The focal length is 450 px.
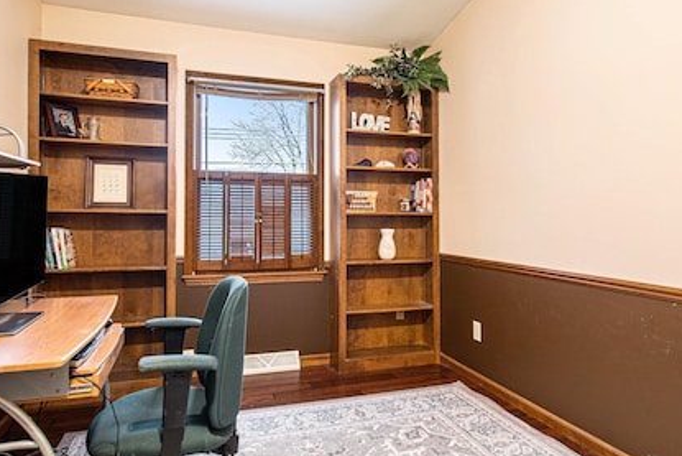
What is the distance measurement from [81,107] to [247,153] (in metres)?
1.17

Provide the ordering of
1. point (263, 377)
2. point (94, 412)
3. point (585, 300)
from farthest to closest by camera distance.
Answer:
point (263, 377) > point (94, 412) > point (585, 300)

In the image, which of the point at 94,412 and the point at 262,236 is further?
the point at 262,236

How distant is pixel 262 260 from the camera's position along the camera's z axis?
3512 mm

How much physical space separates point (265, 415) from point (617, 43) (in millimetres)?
2714

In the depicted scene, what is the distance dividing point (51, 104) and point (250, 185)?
4.60ft

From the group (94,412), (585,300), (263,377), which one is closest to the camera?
(585,300)

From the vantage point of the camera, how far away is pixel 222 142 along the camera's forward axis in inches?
135

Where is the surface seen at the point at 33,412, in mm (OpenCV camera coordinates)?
(-1837, 1085, 2855)

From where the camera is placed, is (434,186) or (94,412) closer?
(94,412)

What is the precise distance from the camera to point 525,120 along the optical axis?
268 centimetres

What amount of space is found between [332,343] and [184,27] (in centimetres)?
266

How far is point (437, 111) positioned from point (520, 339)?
1865mm

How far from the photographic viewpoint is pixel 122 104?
10.4ft

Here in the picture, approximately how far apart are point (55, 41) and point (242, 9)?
4.05 ft

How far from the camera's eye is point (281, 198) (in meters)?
3.55

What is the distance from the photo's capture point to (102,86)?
2981 mm

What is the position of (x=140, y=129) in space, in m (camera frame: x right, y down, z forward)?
(-1.45, -0.72, 3.24)

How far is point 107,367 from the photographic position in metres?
1.65

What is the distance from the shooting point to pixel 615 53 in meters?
2.07

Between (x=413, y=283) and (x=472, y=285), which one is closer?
(x=472, y=285)

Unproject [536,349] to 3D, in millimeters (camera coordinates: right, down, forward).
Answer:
(1134, 691, 2662)

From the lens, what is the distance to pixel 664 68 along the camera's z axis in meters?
1.87
